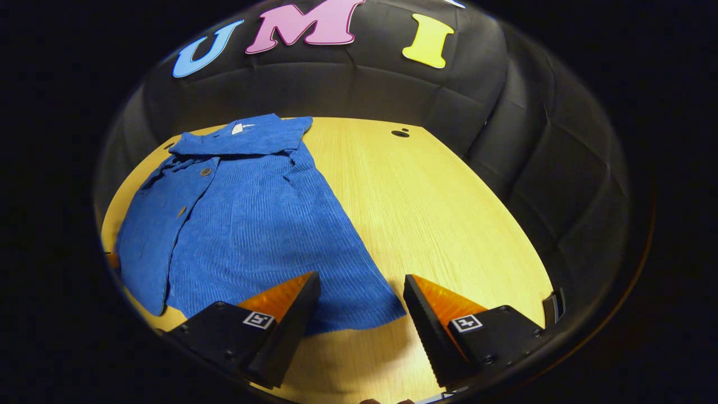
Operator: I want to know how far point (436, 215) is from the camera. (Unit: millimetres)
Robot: Approximately 234 millimetres
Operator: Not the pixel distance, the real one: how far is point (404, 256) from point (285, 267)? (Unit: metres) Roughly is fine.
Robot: Approximately 0.12 metres
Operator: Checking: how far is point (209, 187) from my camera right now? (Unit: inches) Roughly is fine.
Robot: Approximately 8 inches
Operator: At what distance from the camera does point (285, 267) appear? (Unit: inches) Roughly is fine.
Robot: Approximately 6 inches
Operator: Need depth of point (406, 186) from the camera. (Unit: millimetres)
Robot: Approximately 278 millimetres
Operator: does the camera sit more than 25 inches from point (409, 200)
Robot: No
